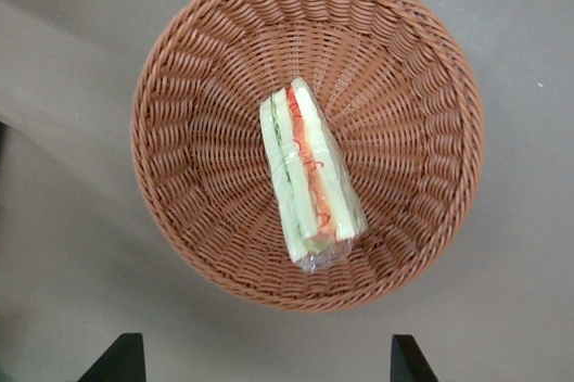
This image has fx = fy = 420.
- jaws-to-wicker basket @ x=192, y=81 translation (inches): 3.3 to the left, 4.9 up and 9.3 forward
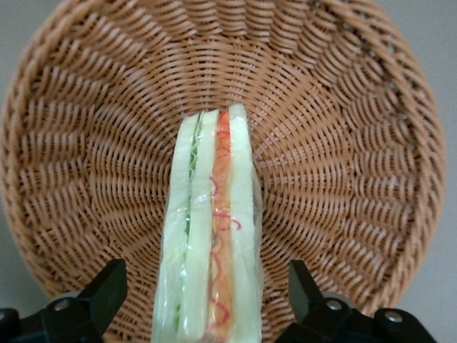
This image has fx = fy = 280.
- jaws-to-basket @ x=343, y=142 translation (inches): 3.9 to the right, 2.7 up and 2.3 forward
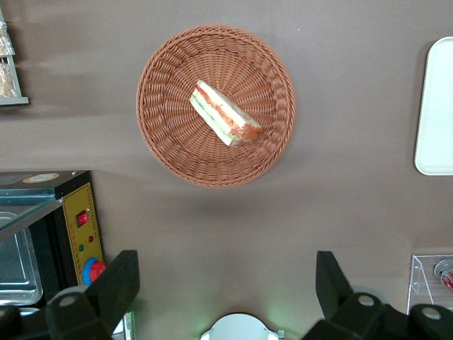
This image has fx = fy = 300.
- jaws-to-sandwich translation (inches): 1.2 to the left, 2.7 up and 14.0 forward
